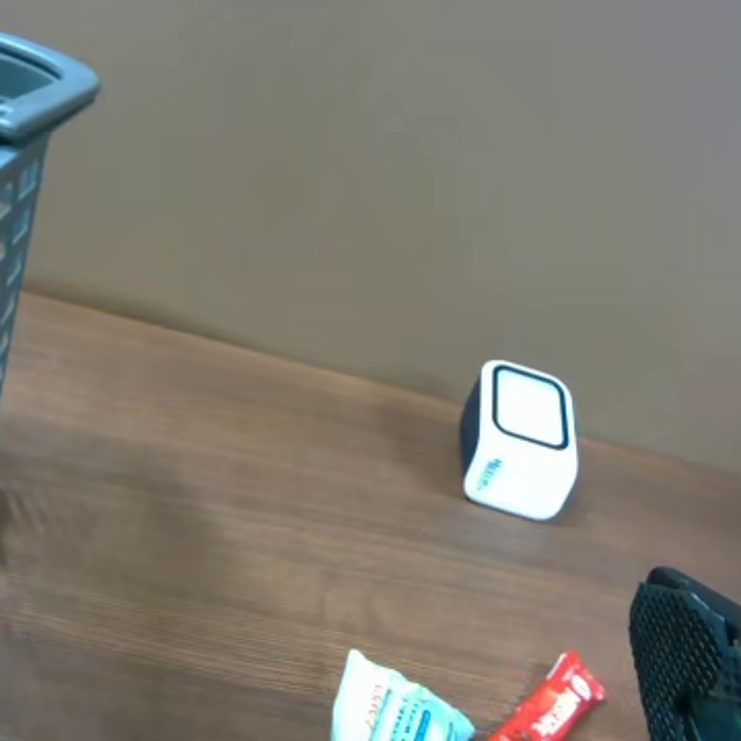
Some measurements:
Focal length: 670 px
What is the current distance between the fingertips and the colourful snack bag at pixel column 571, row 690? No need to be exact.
41 cm from the fingertips.
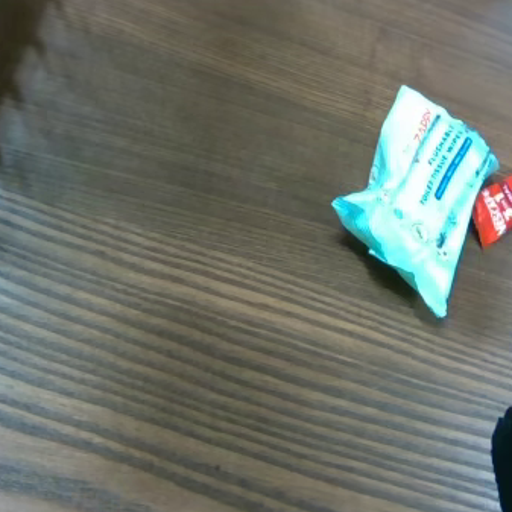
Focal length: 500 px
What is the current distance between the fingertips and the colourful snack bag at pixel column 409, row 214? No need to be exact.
19 cm from the fingertips.
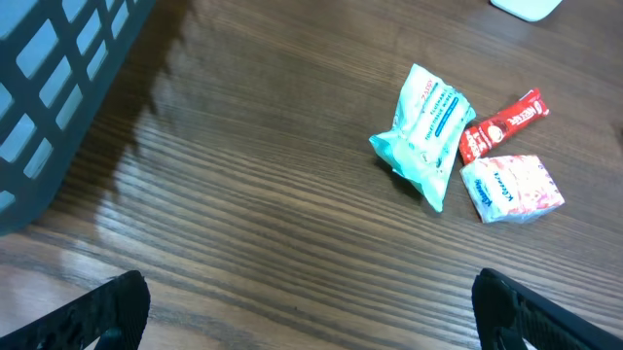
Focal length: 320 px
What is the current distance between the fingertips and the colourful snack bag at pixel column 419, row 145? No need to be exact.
20 cm from the fingertips.
